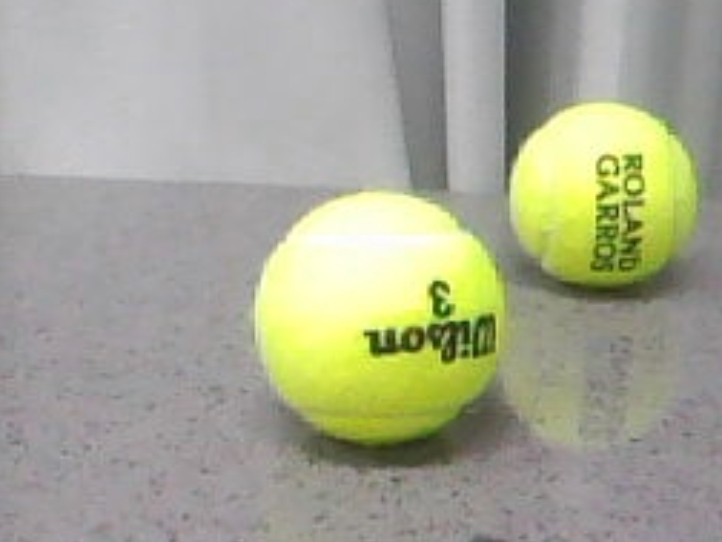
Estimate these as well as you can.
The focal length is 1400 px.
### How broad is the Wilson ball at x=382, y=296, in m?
That'd be about 0.065 metres.

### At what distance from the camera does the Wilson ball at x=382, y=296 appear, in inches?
Somewhere near 13.9 inches.

